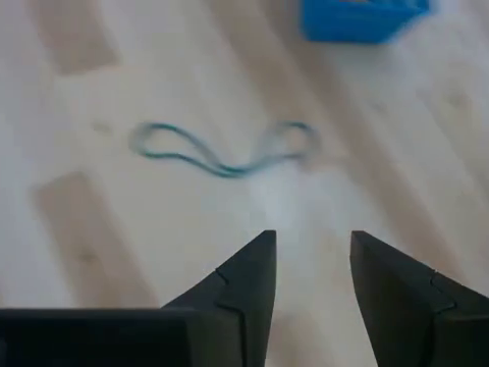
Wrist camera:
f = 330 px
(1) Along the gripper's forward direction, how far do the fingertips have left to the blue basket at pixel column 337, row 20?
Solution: About 22.0 centimetres, forward only.
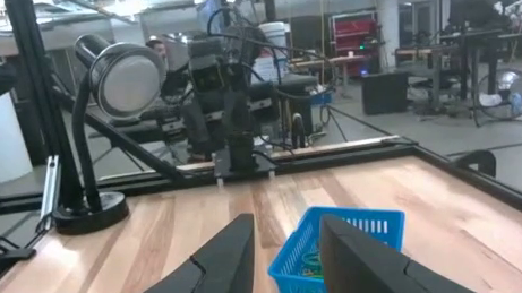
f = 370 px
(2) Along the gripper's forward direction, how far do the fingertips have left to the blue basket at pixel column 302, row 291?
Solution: About 17.8 centimetres, forward only.
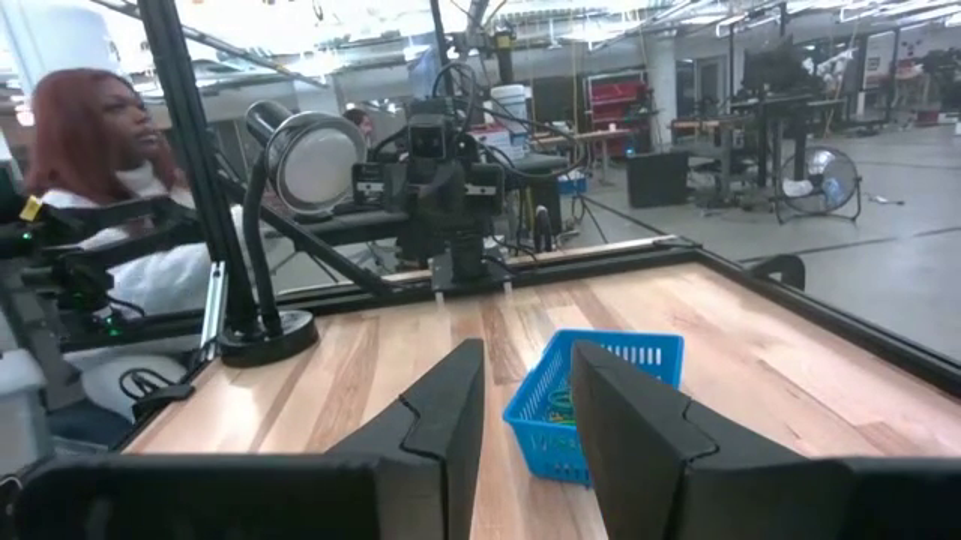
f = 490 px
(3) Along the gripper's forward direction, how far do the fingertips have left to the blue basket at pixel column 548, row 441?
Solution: About 17.8 centimetres, forward only.
